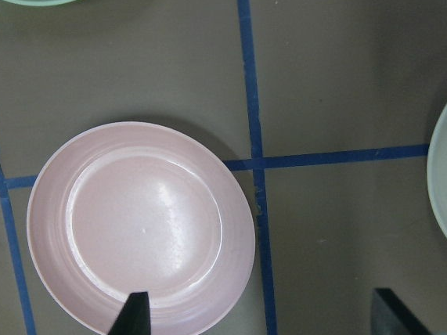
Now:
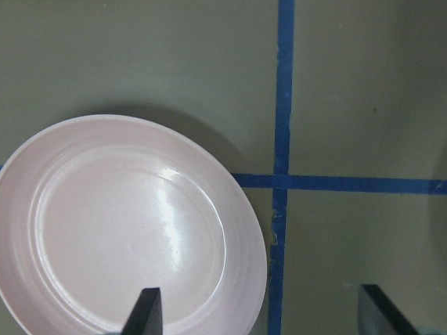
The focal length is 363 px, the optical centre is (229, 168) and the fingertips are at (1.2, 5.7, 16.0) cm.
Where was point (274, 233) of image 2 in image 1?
[258, 205]
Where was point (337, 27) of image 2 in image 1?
[284, 44]
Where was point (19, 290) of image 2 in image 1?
[56, 277]
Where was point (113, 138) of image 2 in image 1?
[125, 142]
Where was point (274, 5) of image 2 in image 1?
[237, 32]
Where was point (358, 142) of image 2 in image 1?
[312, 126]
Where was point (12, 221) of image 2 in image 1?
[48, 219]
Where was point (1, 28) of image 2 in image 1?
[28, 67]
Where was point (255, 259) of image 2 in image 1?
[245, 228]
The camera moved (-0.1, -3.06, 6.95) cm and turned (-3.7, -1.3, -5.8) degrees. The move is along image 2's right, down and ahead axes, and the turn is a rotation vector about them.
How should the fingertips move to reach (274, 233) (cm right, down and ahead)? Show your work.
In image 1: (258, 205)
Lens distortion: small
Without the rotation = (258, 205) rotated by (3.7, 1.3, 5.8) degrees = (263, 185)
Shift in y = 185 - 233 = -48 px
Pixels from centre = 185 - 168 = 17 px
Depth = (focal length × move down - pixels from centre × move ahead) / shift = (363 × (-3.06) - 17 × 6.95) / (-48) = (-1110.78 - 118.15) / (-48) = -1228.93 / (-48) = 25.6 cm
Right of the camera = (x - centre x) × depth / focal length = (274 - 229) × 25.6 / 363 = 3.2 cm
Down from the camera = (y - centre y) × depth / focal length = (233 - 168) × 25.6 / 363 = 4.6 cm
From the fingertips = (right, down, depth) - fingertips = (3.2, 4.6, 25.6) - (1.2, 5.7, 16.0) = (2.0, -1.1, 9.6) cm
Between the fingers? no
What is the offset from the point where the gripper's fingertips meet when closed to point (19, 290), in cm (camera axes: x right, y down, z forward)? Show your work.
In image 1: (56, 277)
Lens distortion: small
Without the rotation = (56, 277) rotated by (3.7, 1.3, 5.8) degrees = (60, 234)
Shift in y = 234 - 290 = -56 px
Pixels from centre = 234 - 168 = 66 px
Depth = (focal length × move down - pixels from centre × move ahead) / shift = (363 × (-3.06) - 66 × 6.95) / (-56) = (-1110.78 - 458.7) / (-56) = -1569.48 / (-56) = 28.0 cm
Right of the camera = (x - centre x) × depth / focal length = (19 - 229) × 28.0 / 363 = -16.2 cm
Down from the camera = (y - centre y) × depth / focal length = (290 - 168) × 28.0 / 363 = 9.4 cm
From the fingertips = (right, down, depth) - fingertips = (-16.2, 9.4, 28.0) - (1.2, 5.7, 16.0) = (-17.4, 3.7, 12.0) cm
Between the fingers? no
